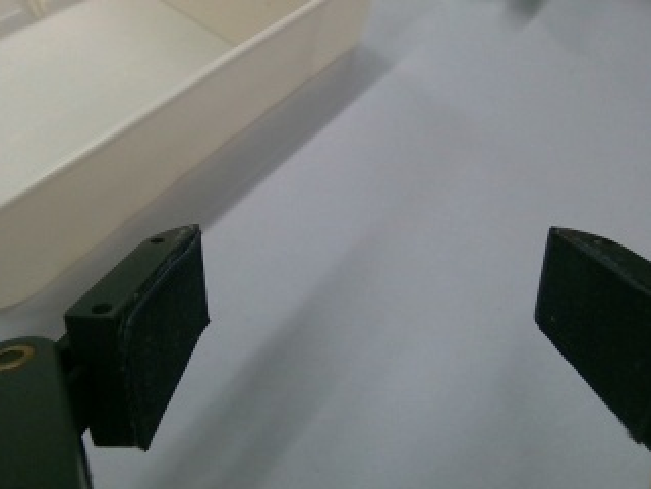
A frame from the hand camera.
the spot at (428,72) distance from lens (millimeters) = 232
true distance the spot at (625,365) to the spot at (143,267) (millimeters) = 85
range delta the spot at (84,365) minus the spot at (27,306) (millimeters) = -78
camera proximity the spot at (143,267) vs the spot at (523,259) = spot at (143,267)
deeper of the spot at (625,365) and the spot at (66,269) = spot at (66,269)
